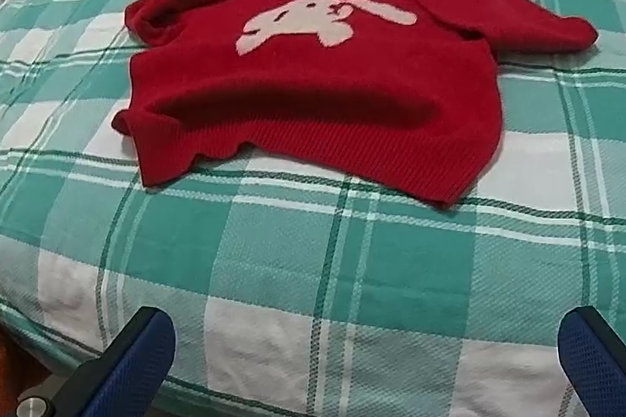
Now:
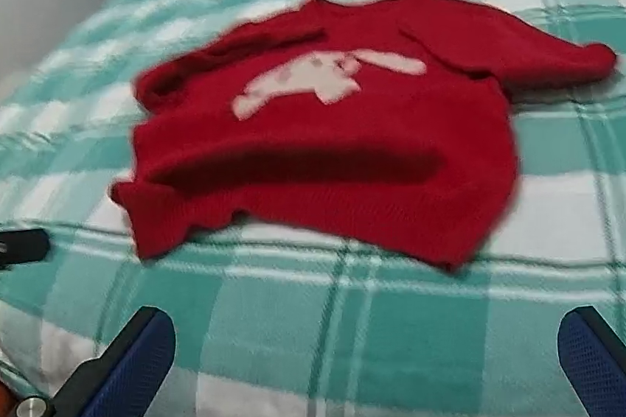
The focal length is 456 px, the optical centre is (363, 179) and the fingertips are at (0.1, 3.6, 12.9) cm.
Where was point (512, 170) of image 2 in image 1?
[498, 125]
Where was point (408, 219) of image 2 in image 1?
[406, 160]
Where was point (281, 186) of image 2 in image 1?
[285, 122]
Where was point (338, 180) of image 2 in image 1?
[340, 119]
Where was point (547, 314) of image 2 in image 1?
[523, 252]
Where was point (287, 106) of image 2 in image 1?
[290, 46]
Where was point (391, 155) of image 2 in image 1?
[389, 101]
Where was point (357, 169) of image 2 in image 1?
[358, 111]
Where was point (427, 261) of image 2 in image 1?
[421, 199]
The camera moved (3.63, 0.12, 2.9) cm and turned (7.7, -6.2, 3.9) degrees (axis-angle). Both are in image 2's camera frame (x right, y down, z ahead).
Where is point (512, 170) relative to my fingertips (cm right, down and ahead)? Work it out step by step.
Match in image 1: (498, 125)
Lens distortion: small
With the camera's turn undone = (498, 125) rotated by (-7.7, 6.2, -3.9) degrees = (550, 175)
Shift in x = 550 - 512 = 38 px
Pixels from centre = 550 - 363 = 187 px
Depth = (focal length * move right - pixels from centre * move ahead) / shift = (456 * 3.63 - 187 * 2.9) / 38 = (1655.28 - 542.3) / 38 = 1112.98 / 38 = 29.3 cm
Right of the camera: about 9.9 cm
Down from the camera: about -0.6 cm
From the fingertips = (right, down, depth) - fingertips = (9.9, -0.6, 29.3) - (0.1, 3.6, 12.9) = (9.8, -4.2, 16.4) cm
Between the fingers? no
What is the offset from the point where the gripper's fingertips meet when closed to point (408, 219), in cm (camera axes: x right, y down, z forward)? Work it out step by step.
Match in image 1: (406, 160)
Lens distortion: small
With the camera's turn undone = (406, 160) rotated by (-7.7, 6.2, -3.9) degrees = (457, 217)
Shift in x = 457 - 408 = 49 px
Pixels from centre = 457 - 363 = 94 px
Depth = (focal length * move right - pixels from centre * move ahead) / shift = (456 * 3.63 - 94 * 2.9) / 49 = (1655.28 - 272.6) / 49 = 1382.68 / 49 = 28.2 cm
Right of the camera = (x - centre x) * depth / focal length = (408 - 363) * 28.2 / 456 = 2.8 cm
Down from the camera = (y - centre y) * depth / focal length = (219 - 179) * 28.2 / 456 = 2.5 cm
From the fingertips = (right, down, depth) - fingertips = (2.8, 2.5, 28.2) - (0.1, 3.6, 12.9) = (2.7, -1.1, 15.3) cm
Between the fingers? no
